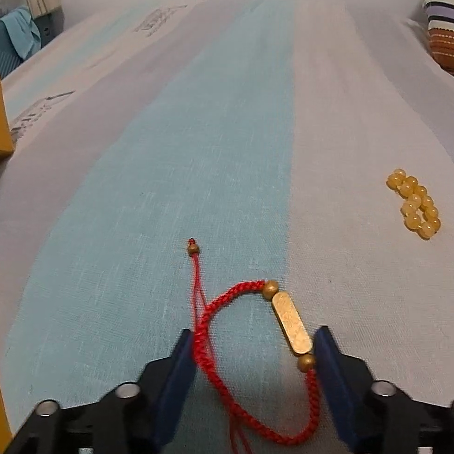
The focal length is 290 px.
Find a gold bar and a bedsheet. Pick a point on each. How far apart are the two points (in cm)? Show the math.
Gold bar: at (286, 312), depth ≈ 12.2 cm
Bedsheet: at (252, 128), depth ≈ 21.3 cm
Offset across the image ≈ 13.4 cm
Depth offset = 21.3 - 12.2 = 9.1 cm
Total distance = √(offset across the image² + depth offset²) = √(13.4² + 9.1²) = 16.2 cm
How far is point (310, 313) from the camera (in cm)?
12.7
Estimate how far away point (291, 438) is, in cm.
9.7
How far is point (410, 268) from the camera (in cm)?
14.0
